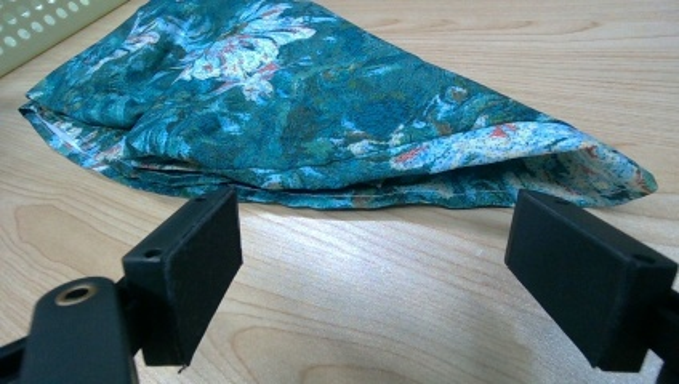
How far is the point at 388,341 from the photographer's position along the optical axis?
0.11m

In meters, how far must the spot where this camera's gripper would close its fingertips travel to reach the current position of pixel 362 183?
0.04

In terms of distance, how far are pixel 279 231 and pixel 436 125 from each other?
77mm

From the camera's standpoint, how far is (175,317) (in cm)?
6.9

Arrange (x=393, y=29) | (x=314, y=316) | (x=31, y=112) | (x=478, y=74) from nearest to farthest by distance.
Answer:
(x=314, y=316)
(x=478, y=74)
(x=393, y=29)
(x=31, y=112)

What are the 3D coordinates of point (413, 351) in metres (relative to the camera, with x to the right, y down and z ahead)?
(0.024, 0.050, 0.109)

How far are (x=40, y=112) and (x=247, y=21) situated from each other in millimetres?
179

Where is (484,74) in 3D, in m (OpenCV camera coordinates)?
(0.078, -0.063, 0.184)

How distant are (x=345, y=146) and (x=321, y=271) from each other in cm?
5.1

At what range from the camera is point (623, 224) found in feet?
0.39

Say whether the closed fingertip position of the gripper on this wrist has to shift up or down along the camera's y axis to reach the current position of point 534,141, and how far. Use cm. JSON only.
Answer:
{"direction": "up", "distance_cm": 2.4}

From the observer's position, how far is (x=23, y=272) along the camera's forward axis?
16.8cm

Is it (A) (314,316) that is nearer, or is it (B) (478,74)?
(A) (314,316)

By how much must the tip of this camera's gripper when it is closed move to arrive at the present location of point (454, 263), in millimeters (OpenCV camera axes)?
(32, 17, 11)

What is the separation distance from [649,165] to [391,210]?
0.10 meters

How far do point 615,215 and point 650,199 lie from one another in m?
0.01

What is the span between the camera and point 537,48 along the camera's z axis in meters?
0.19

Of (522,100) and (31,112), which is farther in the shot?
(31,112)

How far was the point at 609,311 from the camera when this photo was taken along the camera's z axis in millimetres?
62

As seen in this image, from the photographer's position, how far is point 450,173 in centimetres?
13.7

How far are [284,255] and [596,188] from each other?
0.11 m

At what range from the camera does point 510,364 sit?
10.1cm

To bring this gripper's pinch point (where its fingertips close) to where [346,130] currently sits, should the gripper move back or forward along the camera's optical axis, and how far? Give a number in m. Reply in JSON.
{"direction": "forward", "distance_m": 0.034}

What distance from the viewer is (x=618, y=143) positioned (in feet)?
0.46

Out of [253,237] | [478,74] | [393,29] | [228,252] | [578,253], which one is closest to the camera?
[578,253]

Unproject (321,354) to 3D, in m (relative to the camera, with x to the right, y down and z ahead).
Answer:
(-0.006, 0.053, 0.114)

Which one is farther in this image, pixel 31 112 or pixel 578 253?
pixel 31 112
